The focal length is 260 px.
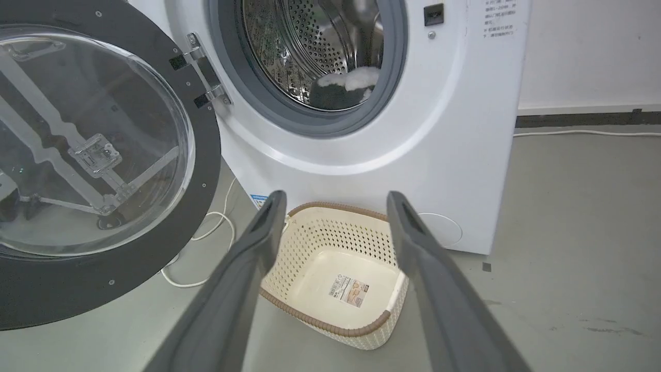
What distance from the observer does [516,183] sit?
674mm

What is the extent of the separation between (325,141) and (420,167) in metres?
0.19

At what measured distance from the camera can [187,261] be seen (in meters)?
0.82

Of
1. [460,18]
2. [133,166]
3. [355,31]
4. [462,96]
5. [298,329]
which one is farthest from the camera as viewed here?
[355,31]

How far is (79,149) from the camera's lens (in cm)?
34.6

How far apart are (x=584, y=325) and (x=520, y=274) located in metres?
0.12

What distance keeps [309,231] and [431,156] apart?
35.9cm

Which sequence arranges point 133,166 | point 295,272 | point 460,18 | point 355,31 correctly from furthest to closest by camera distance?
point 355,31, point 295,272, point 133,166, point 460,18

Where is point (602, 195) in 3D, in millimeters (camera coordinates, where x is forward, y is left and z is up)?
(568, -656, -28)

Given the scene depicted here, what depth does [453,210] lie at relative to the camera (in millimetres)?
470

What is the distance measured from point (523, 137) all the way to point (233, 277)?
994 millimetres

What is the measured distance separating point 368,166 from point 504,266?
362 mm

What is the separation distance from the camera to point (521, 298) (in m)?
0.47

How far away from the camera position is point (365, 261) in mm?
619

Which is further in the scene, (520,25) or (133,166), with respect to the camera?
(133,166)

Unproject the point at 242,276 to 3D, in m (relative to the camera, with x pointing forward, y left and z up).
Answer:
(0.072, 0.024, -0.027)

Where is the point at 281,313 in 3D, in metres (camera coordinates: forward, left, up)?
(0.585, 0.108, -0.302)

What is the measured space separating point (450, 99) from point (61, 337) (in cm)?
119.8

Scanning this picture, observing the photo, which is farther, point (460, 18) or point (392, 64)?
point (392, 64)

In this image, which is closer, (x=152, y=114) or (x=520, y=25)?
(x=520, y=25)

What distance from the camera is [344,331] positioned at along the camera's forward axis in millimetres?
370

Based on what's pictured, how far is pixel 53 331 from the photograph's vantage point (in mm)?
742

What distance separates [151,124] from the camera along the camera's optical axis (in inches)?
16.52
